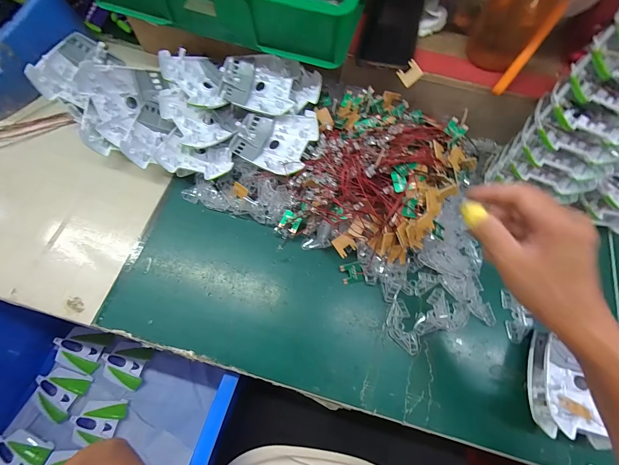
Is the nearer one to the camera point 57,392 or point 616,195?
point 616,195

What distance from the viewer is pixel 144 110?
41.4 cm

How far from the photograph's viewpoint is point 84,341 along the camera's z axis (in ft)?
2.175

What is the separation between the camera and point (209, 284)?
1.231 feet

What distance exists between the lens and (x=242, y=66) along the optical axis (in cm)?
43.2

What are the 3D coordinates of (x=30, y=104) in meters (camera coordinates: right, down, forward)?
(-0.436, -0.200, 0.459)

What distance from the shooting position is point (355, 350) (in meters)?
0.356

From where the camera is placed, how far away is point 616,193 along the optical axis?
37.2 cm

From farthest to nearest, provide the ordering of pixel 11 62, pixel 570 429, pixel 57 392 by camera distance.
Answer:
pixel 57 392 > pixel 11 62 > pixel 570 429

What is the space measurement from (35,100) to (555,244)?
692 mm

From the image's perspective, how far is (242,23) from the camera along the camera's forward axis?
37.0 centimetres

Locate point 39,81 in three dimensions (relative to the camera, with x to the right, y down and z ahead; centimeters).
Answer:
(-34.7, -19.4, 37.7)

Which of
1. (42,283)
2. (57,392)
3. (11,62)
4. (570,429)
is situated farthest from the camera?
(57,392)

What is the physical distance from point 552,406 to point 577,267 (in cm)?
20.0

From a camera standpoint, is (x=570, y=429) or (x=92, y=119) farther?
(x=92, y=119)

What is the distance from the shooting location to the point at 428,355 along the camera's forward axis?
0.356 m

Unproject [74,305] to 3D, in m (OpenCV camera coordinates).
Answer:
(-0.284, 0.088, 0.355)

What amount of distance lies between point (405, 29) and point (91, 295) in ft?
1.857

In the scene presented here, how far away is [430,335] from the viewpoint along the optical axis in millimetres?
362

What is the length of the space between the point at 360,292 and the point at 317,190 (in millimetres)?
143

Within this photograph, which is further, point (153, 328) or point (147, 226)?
point (147, 226)

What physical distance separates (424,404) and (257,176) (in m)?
0.346

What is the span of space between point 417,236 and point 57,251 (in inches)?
17.97
